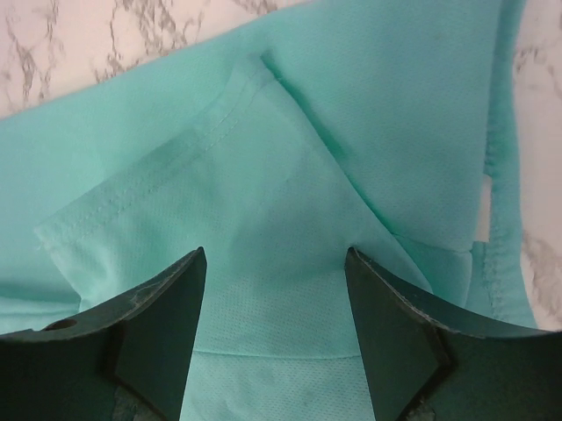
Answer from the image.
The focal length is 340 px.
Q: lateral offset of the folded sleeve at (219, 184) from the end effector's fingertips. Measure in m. That's 0.027 metres left.
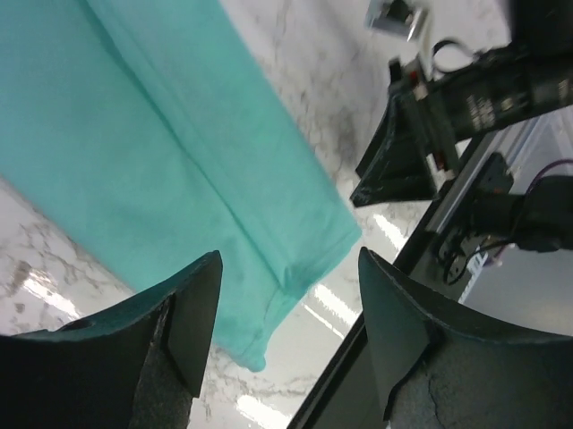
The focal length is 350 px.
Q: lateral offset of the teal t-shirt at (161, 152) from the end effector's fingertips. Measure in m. That's 0.105 metres left.
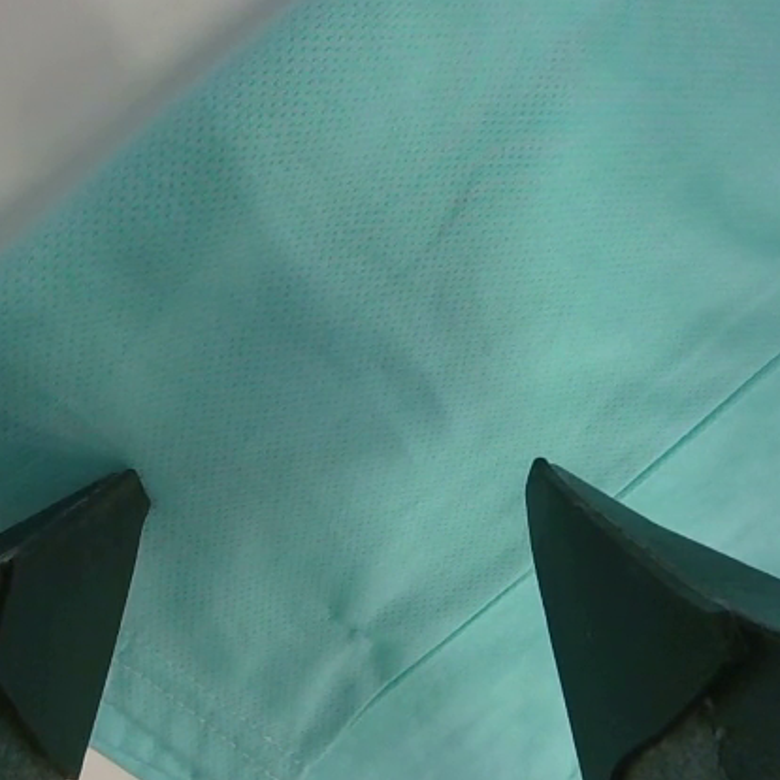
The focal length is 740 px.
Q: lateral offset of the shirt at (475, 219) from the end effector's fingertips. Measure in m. That's 0.031 metres right.
